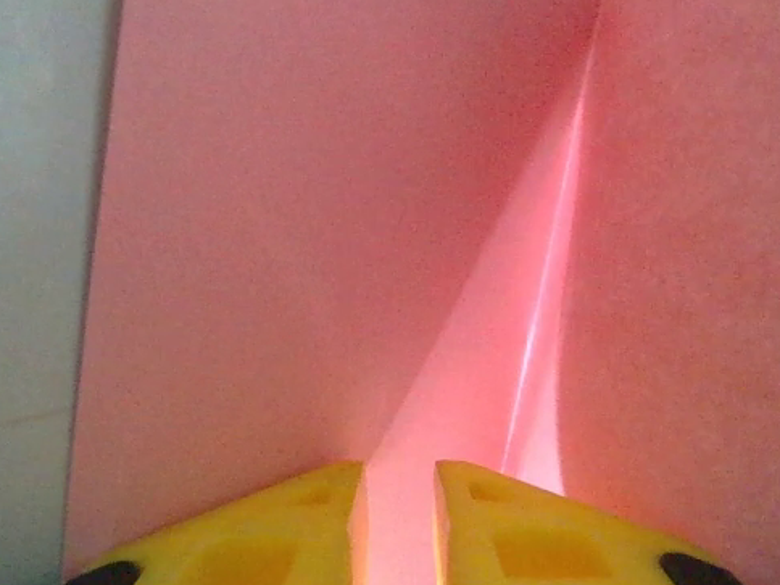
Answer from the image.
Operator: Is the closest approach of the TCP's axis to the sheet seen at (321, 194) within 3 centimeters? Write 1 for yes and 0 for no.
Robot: 0
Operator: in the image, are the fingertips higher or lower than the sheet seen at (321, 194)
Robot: lower
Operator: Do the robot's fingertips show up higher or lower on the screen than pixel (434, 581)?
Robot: higher
